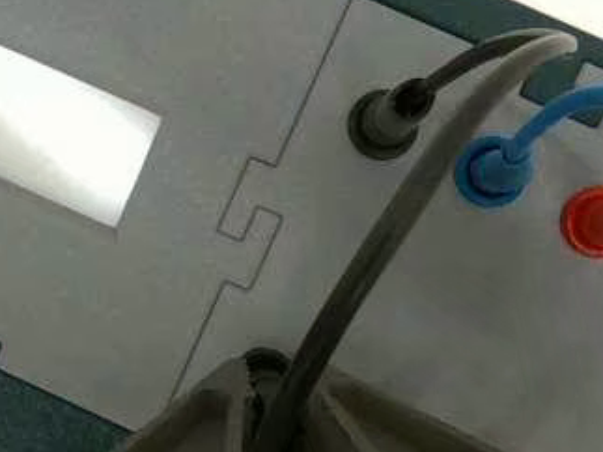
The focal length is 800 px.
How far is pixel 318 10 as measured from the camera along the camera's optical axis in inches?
6.18

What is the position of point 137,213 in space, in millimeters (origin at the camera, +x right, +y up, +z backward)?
(-34, 2, -159)

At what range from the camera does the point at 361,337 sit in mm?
161

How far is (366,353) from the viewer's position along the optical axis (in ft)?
0.53

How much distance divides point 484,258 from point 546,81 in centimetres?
3.6

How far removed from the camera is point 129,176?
159 mm

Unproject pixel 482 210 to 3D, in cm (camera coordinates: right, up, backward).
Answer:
(3.5, 0.3, -16.0)

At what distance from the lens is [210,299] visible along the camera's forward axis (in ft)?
0.53

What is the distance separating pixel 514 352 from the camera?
162 millimetres

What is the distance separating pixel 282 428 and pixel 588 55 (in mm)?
94

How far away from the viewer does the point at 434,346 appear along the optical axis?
6.37 inches

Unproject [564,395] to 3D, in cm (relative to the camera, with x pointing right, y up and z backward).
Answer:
(5.2, -3.4, -16.3)

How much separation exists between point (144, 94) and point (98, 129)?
1.2cm

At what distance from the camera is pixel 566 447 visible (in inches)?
6.44

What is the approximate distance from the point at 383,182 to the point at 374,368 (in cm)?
3.8

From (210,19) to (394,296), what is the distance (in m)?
0.07

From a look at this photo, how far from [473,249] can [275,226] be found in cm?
3.9

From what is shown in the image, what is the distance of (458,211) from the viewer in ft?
0.53
